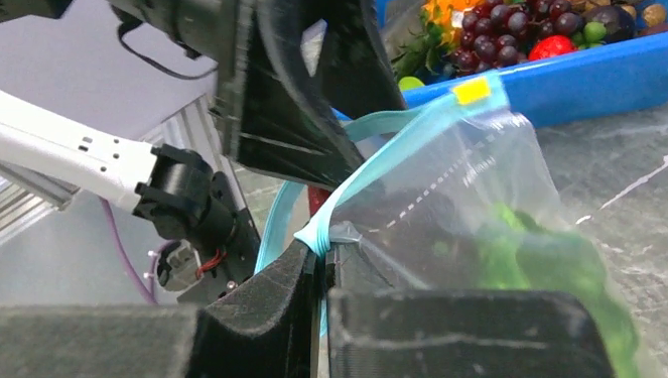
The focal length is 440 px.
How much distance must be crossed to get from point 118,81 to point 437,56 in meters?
0.49

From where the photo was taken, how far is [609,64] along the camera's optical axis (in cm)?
37.6

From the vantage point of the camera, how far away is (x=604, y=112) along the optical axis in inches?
18.01

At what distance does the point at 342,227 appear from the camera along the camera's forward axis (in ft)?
0.42

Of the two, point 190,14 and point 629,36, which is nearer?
point 190,14

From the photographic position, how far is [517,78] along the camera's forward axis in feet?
1.27

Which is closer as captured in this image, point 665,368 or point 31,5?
point 31,5

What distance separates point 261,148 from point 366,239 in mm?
117

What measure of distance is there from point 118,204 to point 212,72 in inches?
13.43

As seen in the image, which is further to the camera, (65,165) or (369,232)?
(65,165)

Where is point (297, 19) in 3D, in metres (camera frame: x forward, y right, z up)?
(0.183, -0.015, 0.072)

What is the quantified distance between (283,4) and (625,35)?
0.42 m

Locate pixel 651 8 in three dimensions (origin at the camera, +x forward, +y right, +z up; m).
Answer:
(0.461, 0.348, 0.198)

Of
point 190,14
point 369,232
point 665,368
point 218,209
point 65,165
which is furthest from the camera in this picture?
point 218,209

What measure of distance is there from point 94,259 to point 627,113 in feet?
2.37

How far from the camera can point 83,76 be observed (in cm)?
66.4

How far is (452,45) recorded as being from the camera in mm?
530

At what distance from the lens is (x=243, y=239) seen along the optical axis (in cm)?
56.0

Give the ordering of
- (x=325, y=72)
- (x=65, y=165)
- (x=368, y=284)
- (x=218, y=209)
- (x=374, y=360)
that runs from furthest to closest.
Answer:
1. (x=218, y=209)
2. (x=65, y=165)
3. (x=325, y=72)
4. (x=368, y=284)
5. (x=374, y=360)

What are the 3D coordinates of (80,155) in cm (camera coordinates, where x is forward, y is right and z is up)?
(42.9, -24.7, 3.3)

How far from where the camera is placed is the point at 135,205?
1.512ft

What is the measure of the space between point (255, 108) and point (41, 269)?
648 mm

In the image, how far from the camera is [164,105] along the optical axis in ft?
2.49
